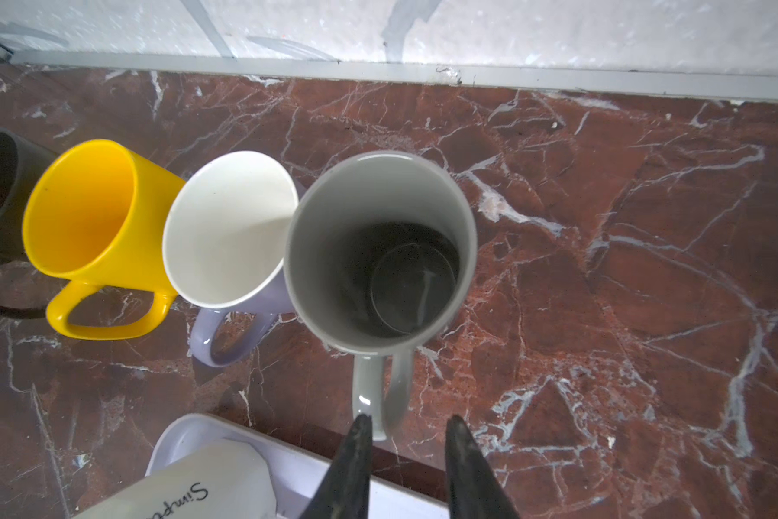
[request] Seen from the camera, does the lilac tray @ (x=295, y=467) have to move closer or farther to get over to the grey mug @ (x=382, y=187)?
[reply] Closer
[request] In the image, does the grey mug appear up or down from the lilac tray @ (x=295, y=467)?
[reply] Up
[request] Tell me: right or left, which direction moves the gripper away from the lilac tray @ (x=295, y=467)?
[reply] Right
